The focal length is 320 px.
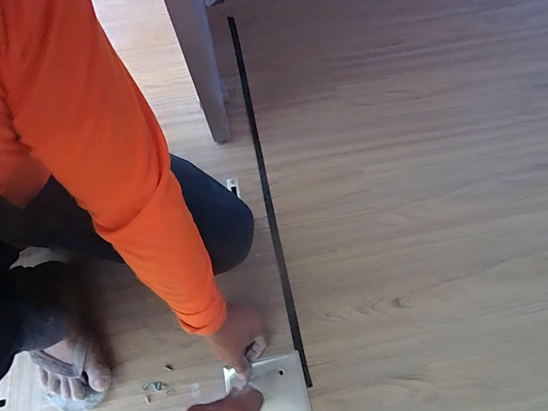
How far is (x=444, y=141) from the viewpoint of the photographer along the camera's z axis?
693mm

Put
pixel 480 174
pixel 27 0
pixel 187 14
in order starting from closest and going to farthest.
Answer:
1. pixel 27 0
2. pixel 187 14
3. pixel 480 174

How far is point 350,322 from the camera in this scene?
562mm

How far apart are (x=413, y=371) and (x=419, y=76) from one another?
643mm

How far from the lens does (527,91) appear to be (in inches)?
29.76

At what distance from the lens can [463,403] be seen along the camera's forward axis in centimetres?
51.0

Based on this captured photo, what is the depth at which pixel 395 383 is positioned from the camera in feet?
1.719

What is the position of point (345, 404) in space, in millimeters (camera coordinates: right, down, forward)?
(116, 323, 514)

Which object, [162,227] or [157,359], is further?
[157,359]

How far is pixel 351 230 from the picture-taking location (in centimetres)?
62.5

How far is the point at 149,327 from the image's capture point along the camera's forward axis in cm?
56.4

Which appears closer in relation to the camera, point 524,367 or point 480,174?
point 524,367

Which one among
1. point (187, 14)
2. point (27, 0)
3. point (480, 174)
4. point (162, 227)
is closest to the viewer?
point (27, 0)

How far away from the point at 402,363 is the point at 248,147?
0.505 metres

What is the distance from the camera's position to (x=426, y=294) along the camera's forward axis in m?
0.577

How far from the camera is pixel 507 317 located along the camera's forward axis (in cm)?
55.6

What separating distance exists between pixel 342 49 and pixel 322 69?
0.072 meters

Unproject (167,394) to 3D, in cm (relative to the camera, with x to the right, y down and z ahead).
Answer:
(-17.6, 31.1, 52.2)

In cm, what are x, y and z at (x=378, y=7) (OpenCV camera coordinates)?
(27.5, -52.0, 83.2)

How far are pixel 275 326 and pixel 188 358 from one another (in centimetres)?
15.8

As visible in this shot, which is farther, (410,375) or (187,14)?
(410,375)

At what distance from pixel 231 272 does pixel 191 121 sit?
0.358 m

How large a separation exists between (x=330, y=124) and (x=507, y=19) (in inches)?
22.75
